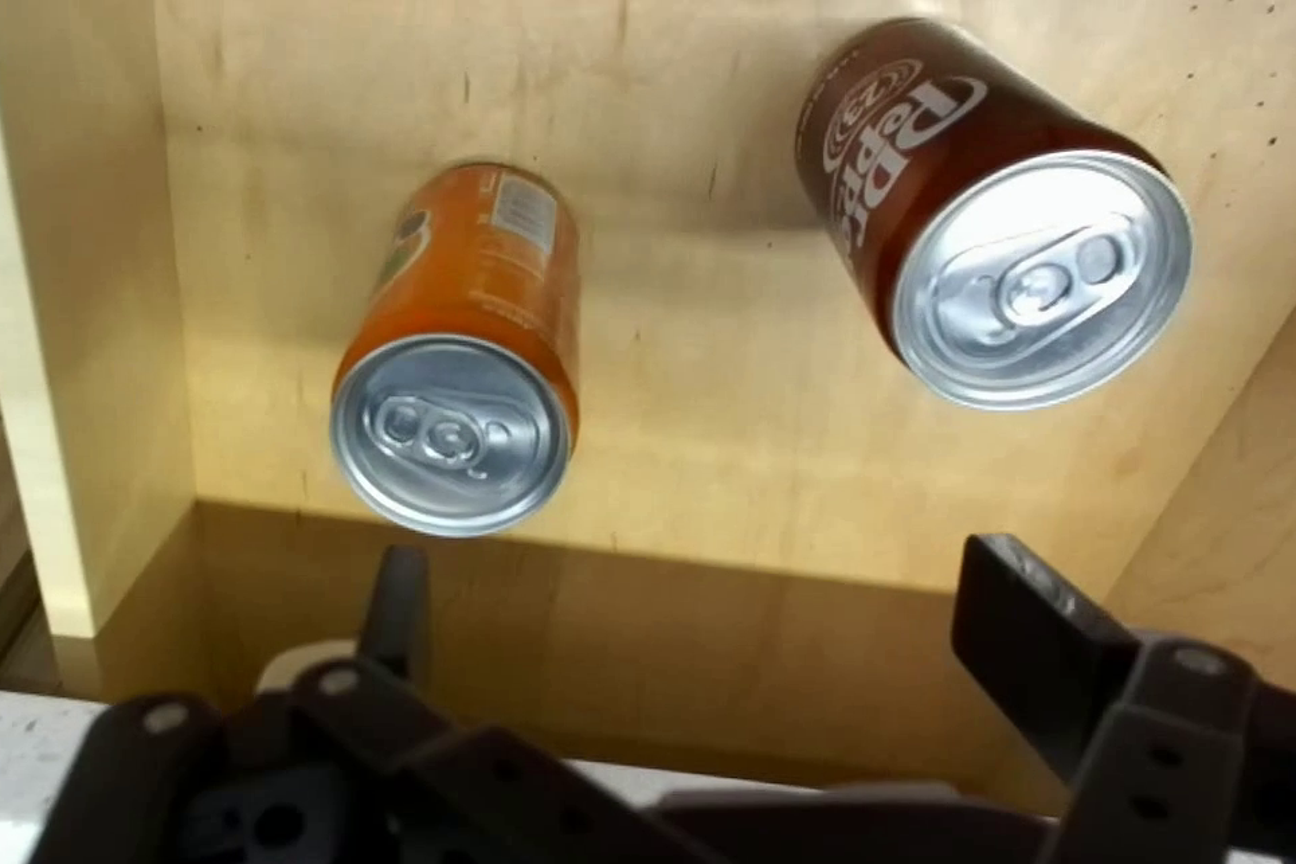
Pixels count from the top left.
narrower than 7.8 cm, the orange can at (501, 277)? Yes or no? Yes.
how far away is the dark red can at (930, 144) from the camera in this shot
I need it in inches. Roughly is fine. 8 in from the camera.
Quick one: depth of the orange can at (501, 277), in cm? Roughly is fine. 22 cm.
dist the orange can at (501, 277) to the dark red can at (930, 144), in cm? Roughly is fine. About 9 cm, straight-line.
